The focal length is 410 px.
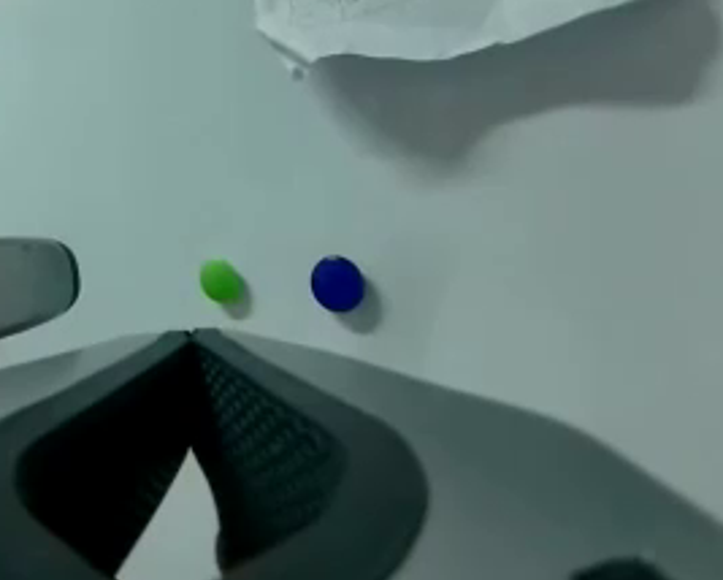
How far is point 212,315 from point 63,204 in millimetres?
207

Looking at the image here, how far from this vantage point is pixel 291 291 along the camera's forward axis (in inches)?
9.49

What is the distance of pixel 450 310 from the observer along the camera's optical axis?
212mm

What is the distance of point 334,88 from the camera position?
7.87 inches

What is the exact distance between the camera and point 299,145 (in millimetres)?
216

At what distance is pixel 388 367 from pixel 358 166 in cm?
10.4

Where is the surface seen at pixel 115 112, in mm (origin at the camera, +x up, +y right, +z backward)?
(135, -192, -264)

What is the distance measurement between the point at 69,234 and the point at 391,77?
32.3 centimetres

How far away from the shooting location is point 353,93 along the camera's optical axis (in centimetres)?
19.8

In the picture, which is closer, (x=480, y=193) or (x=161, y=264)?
(x=480, y=193)

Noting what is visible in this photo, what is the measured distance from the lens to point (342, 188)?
214mm

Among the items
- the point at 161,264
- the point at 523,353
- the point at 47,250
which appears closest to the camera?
the point at 47,250

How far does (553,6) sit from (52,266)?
0.661 feet

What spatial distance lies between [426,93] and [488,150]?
0.126 feet

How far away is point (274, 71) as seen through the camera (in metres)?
0.21

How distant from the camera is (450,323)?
0.21 meters

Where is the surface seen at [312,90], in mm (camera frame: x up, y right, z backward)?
(104, -21, -205)

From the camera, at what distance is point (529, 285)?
0.643ft

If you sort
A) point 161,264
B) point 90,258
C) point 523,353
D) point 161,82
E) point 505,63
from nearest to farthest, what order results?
point 505,63 → point 523,353 → point 161,82 → point 161,264 → point 90,258

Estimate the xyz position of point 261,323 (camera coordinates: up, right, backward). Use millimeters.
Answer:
(-22, -59, -254)

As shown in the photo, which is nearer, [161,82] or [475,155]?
[475,155]

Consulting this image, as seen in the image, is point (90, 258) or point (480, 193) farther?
point (90, 258)

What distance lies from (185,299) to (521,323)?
8.02 inches
